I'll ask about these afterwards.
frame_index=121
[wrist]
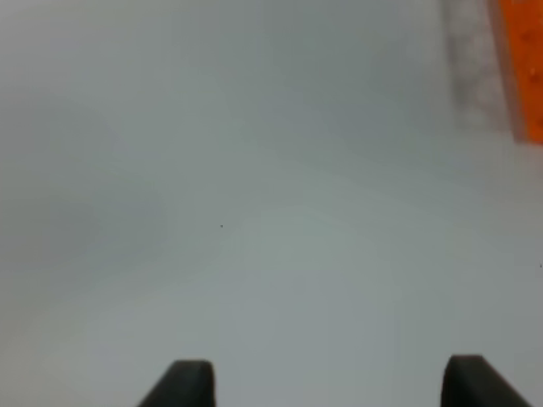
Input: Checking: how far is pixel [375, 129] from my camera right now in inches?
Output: approximately 19.3 inches
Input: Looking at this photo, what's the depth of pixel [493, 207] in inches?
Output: approximately 18.3 inches
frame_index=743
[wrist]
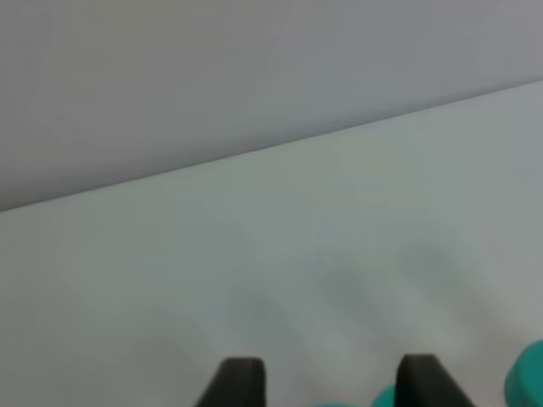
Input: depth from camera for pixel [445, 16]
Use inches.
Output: approximately 14.8 inches
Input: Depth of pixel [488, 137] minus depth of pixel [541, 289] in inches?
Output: approximately 2.5 inches
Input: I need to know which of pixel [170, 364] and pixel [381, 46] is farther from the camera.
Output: pixel [381, 46]
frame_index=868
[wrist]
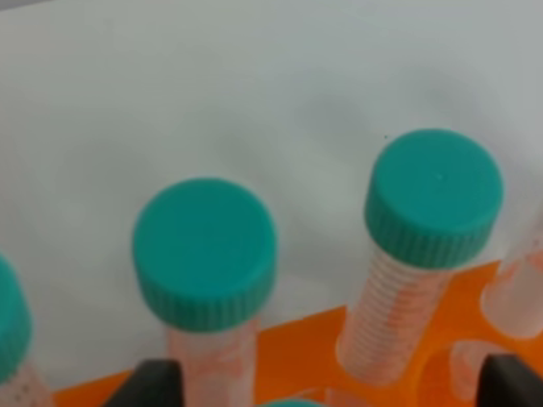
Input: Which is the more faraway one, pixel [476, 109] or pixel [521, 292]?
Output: pixel [476, 109]
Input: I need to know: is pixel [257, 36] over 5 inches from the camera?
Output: yes
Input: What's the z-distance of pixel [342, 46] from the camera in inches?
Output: approximately 12.3 inches
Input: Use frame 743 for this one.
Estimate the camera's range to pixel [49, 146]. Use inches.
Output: approximately 14.3 inches
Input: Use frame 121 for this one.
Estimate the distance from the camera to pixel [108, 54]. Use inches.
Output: approximately 19.9 inches
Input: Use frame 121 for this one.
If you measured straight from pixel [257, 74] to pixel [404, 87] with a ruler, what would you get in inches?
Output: approximately 3.7 inches
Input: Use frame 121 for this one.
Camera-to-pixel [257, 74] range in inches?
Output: approximately 20.0 inches
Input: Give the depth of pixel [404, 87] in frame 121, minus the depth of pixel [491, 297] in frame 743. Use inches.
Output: 6.8 inches
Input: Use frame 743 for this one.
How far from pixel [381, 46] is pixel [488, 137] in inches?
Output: approximately 3.0 inches
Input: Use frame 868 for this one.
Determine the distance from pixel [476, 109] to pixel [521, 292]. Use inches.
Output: approximately 5.6 inches
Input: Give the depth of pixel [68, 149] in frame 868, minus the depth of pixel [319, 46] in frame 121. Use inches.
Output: -9.9 inches
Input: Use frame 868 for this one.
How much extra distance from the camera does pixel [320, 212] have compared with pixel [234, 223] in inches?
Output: approximately 5.9 inches
